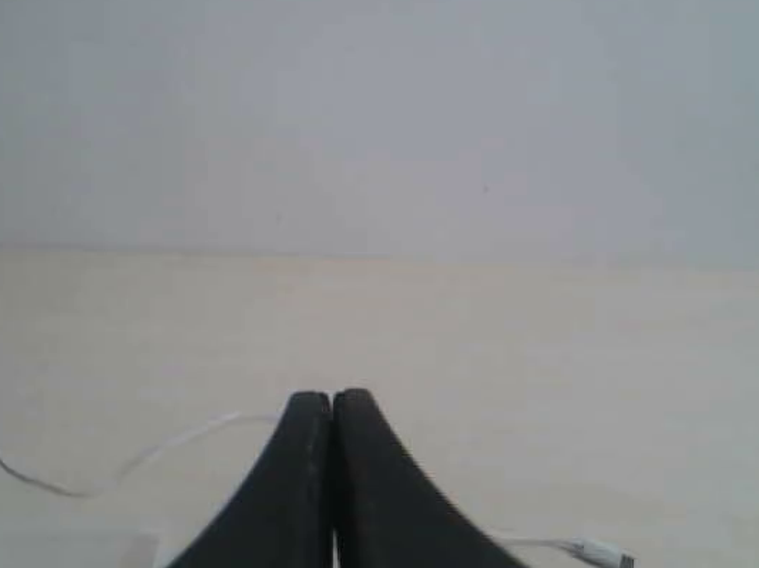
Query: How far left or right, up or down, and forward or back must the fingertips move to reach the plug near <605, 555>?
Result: 156 mm right, 218 mm down and 200 mm forward
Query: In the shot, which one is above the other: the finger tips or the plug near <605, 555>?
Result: the finger tips
